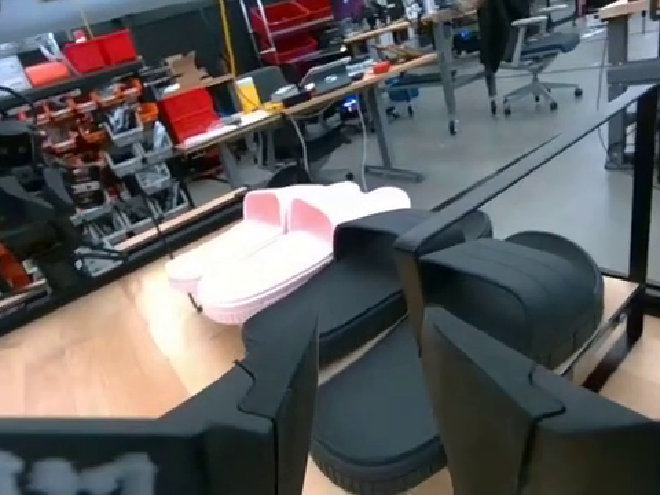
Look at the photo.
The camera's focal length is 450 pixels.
Q: I want to know how far the spot at pixel (217, 62) is from the black slides at (488, 286). (Unit: feet)
A: 18.6 feet
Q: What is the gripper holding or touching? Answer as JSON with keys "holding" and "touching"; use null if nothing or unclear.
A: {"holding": null, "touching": null}
Q: Out of the spot at pixel (659, 316) and the spot at pixel (630, 77), which one is the farther away?
A: the spot at pixel (630, 77)
Q: Find which of the spot at pixel (561, 469) and the black slides at (488, 286) lies farther from the camera.
A: the black slides at (488, 286)
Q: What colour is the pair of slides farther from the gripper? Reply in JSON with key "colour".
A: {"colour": "pink"}
Q: Depth to the spot at pixel (454, 169), please. (Unit: feet)
A: 10.3 feet
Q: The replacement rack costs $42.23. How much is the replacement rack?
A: $42.23
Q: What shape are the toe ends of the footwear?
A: The toe ends are rounded.
